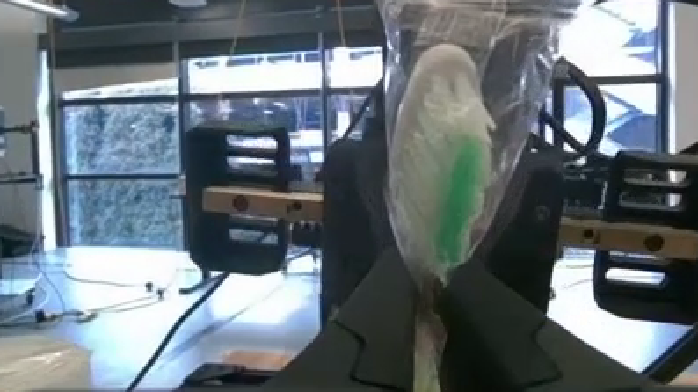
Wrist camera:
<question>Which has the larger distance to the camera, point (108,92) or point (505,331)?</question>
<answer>It would be point (108,92).</answer>
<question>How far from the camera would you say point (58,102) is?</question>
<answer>5.26 m.</answer>
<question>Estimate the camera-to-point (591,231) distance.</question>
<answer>About 0.19 m.</answer>
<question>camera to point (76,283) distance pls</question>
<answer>4.56 m from the camera.</answer>
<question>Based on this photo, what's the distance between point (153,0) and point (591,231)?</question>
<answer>approx 5.44 m</answer>
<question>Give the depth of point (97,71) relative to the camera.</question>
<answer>Estimated at 5.19 m.</answer>
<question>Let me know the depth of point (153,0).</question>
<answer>Close to 5.02 m.</answer>
